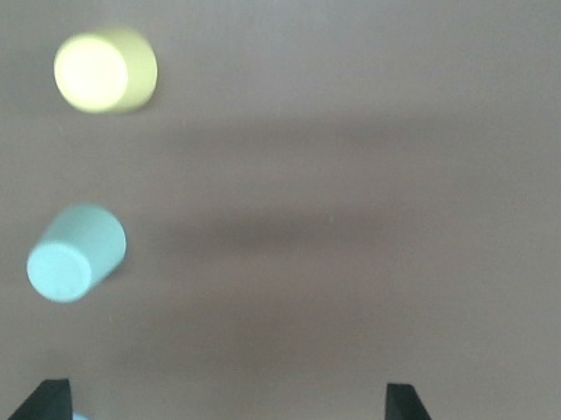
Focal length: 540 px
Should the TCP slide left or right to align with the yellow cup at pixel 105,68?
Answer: left
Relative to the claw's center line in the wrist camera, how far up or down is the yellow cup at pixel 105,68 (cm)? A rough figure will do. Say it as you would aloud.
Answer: thirteen centimetres up
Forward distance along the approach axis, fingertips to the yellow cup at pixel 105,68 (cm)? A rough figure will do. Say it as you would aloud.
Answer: twenty-six centimetres
